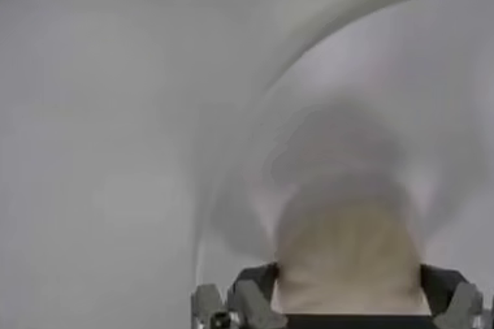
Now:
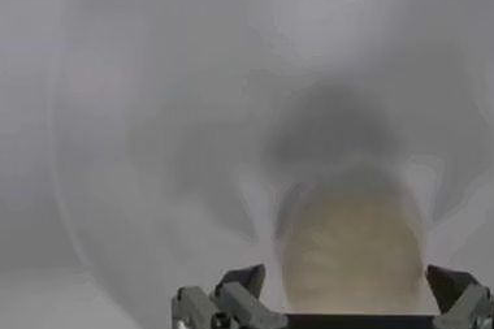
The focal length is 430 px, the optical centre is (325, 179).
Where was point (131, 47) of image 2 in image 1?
[271, 195]
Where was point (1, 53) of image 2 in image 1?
[137, 198]
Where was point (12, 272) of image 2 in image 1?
out of view
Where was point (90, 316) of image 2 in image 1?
out of view
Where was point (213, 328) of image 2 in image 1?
on the gripper
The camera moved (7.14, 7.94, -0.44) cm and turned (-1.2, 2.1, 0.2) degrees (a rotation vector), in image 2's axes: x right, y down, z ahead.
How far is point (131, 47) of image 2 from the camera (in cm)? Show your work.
Same point in image 1: (271, 195)
Lens distortion: small
Without the rotation = (271, 195) rotated by (1.2, -2.1, -0.2) degrees = (255, 186)
Parallax in y = 186 − 47 = 139 px
Pixels from centre = 186 − 179 = 7 px
Depth = (focal length × move down − pixels from centre × move ahead) / parallax = (430 × 7.94 − 7 × (-0.44)) / 139 = (3414.2 − (-3.08)) / 139 = 3417.28 / 139 = 24.6 cm
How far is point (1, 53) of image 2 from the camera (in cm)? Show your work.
Same point in image 1: (137, 198)
Lens distortion: small
Without the rotation = (137, 198) rotated by (1.2, -2.1, -0.2) degrees = (118, 190)
Parallax in y = 190 − 53 = 137 px
Pixels from centre = 190 − 179 = 11 px
Depth = (focal length × move down − pixels from centre × move ahead) / parallax = (430 × 7.94 − 11 × (-0.44)) / 137 = (3414.2 − (-4.84)) / 137 = 3419.04 / 137 = 25.0 cm
